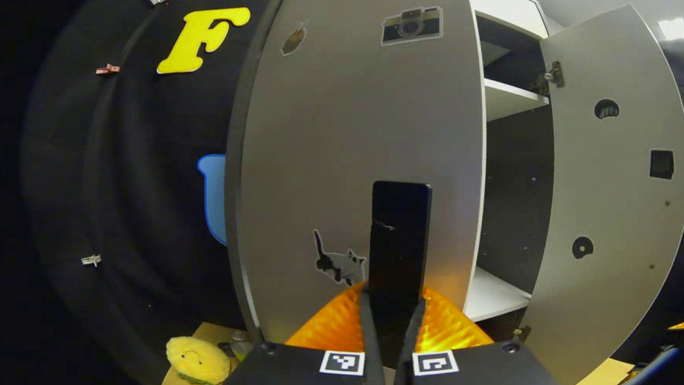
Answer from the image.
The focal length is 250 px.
**Question:** If you measured straight from point <395, 1> to point <473, 163> with a ruler, what would you get? Roughly is fine.
**Answer:** 16 centimetres

**Question:** Could you estimate how much farther point <522, 330> is from the camera than point <395, 1>? Roughly is fine.
**Answer:** 20 centimetres

**Question:** How far does the camera sit from point <324, 119>? Roughly is fine.
**Answer:** 18 centimetres

**Question:** Looking at this photo, what's the depth of point <322, 57>? Roughly is fine.
**Answer:** 19 centimetres

**Question:** distance from point <324, 119> to point <507, 55>? Roughly is fine.
**Answer:** 54 centimetres

**Question:** Given 20 centimetres, is point <507, 55> nearer the camera than that? Write 1 for yes and 0 for no.
**Answer:** 0

**Question:** Need the camera-distance difference: point <532, 18> minus point <473, 163>. Roughly is fine.
**Answer:** 15 centimetres

**Question:** Could you work out the distance between point <522, 330> and point <532, 18>? Roughly is fine.
**Answer:** 76 centimetres

